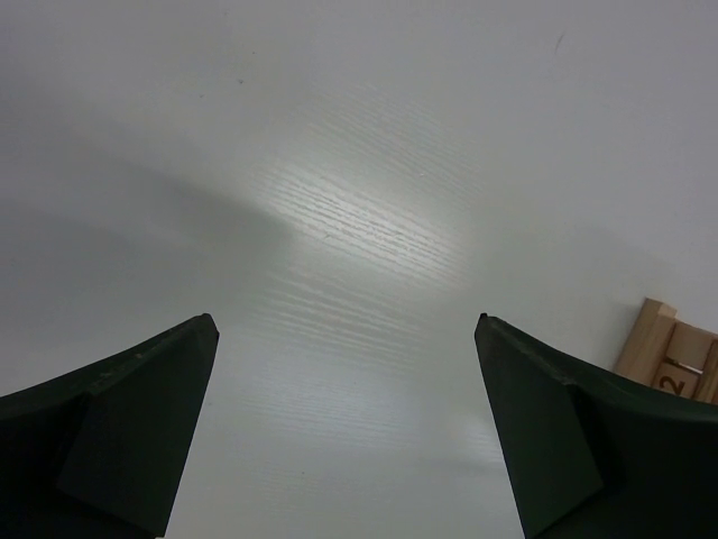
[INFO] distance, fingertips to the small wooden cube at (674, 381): 13.7 inches
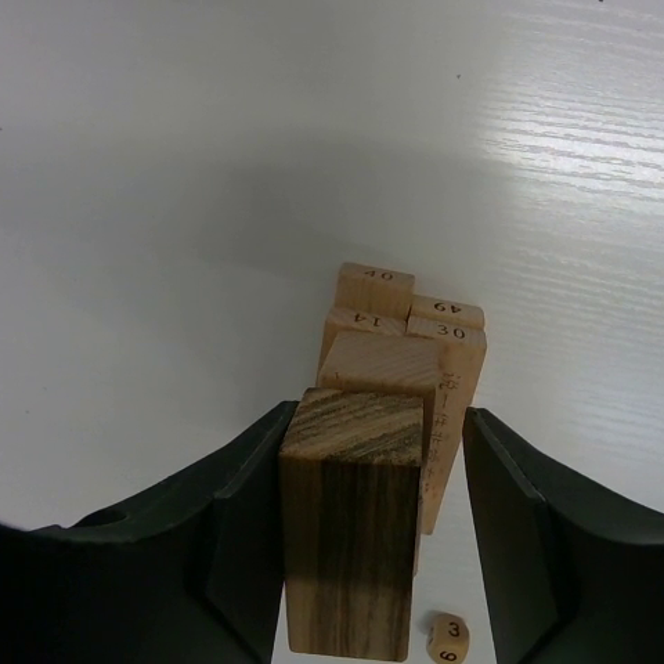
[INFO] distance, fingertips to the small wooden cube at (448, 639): 5.6 inches
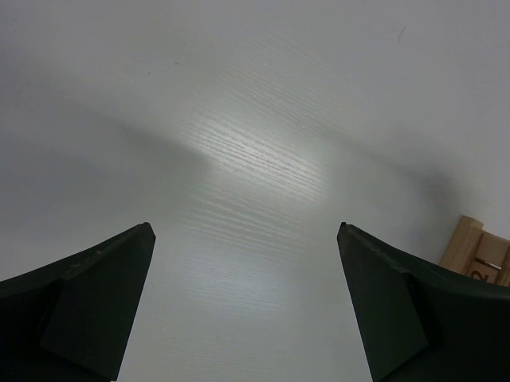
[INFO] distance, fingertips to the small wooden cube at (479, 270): 13.8 inches
